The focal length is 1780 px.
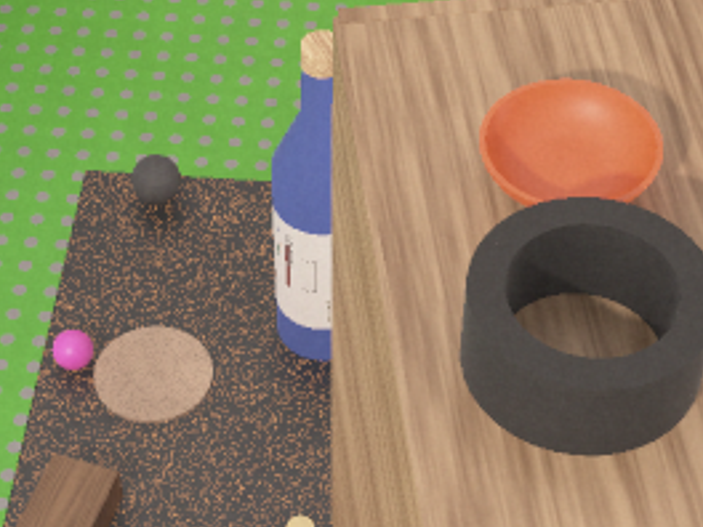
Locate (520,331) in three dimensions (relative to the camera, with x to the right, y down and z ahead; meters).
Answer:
(0.072, 0.029, 0.758)

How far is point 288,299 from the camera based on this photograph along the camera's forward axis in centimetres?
138.9

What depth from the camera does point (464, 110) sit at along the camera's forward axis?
0.915m

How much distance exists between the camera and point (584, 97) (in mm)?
896

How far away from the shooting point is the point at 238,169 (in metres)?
2.580

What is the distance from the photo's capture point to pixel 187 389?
4.608ft

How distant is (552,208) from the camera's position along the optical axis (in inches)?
31.68

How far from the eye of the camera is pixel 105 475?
51.75 inches

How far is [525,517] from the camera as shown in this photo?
29.64 inches

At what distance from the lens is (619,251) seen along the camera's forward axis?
2.648 feet
